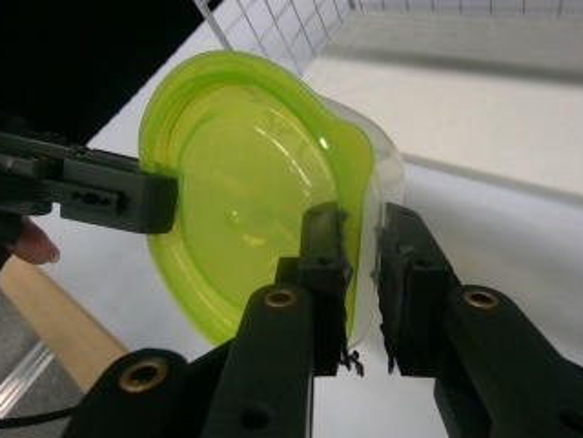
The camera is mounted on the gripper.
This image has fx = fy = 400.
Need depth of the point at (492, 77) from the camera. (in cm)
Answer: 27.9 cm
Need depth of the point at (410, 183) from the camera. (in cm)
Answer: 27.7 cm
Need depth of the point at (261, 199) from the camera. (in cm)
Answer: 14.0 cm
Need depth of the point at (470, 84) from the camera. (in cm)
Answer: 28.3 cm
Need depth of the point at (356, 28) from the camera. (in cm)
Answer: 37.1 cm
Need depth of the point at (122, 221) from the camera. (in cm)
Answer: 15.5 cm
